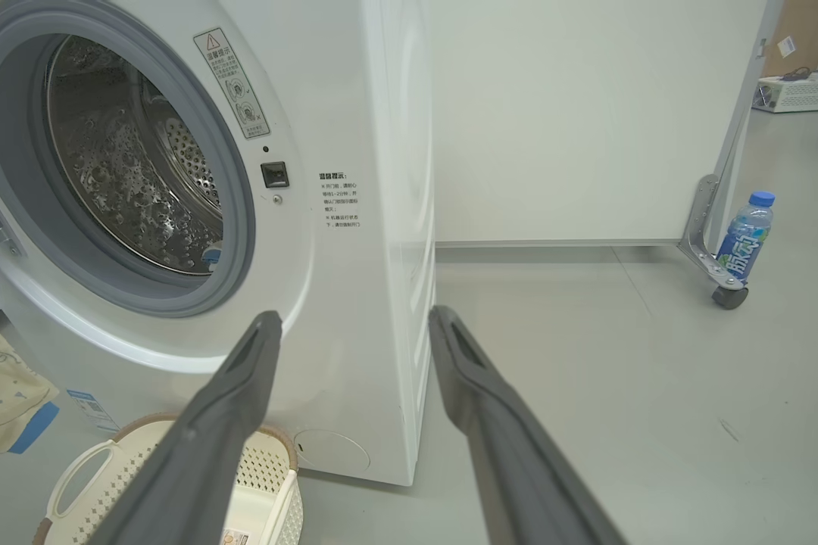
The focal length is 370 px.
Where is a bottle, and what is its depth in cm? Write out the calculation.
Location: (749, 228)
Endpoints: (728, 271), (767, 192)
Span in pixels = √((767 − 728)² + (271 − 192)²) = 88 px
Actual span ≈ 16.7 cm
Depth = focal length × actual span ÷ span in pixels = 370 × 16.7 ÷ 88 = 70.2 cm
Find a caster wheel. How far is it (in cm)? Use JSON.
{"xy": [729, 297], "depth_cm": 70.4}
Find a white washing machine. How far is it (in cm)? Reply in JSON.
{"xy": [120, 179], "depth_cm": 56.4}
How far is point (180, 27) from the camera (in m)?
0.279
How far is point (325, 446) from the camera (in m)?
0.504
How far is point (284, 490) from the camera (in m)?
0.408
